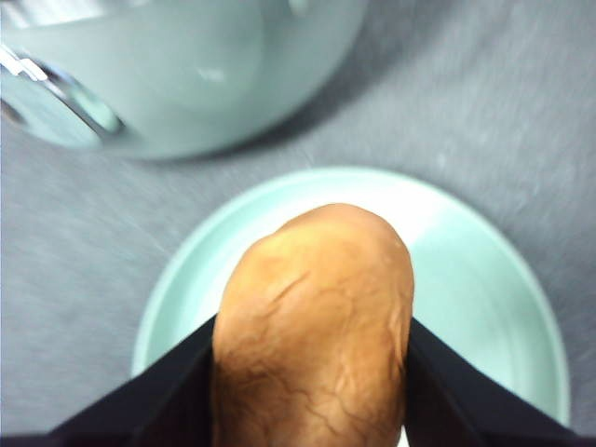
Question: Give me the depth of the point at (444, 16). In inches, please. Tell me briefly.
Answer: The distance between the lens and the point at (444, 16) is 11.0 inches.

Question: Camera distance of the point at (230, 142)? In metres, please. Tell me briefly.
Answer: Seen from the camera, the point at (230, 142) lies at a depth of 0.238 metres.

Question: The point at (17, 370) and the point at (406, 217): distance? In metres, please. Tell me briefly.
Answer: distance from the point at (17, 370) to the point at (406, 217) is roughly 0.237 metres

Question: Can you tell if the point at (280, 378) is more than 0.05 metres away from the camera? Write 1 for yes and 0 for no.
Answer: 1

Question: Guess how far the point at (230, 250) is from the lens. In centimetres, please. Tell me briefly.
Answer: The distance from the camera to the point at (230, 250) is 23.4 centimetres.

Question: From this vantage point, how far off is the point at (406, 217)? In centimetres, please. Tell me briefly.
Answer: From the lens, the point at (406, 217) is about 22.9 centimetres away.

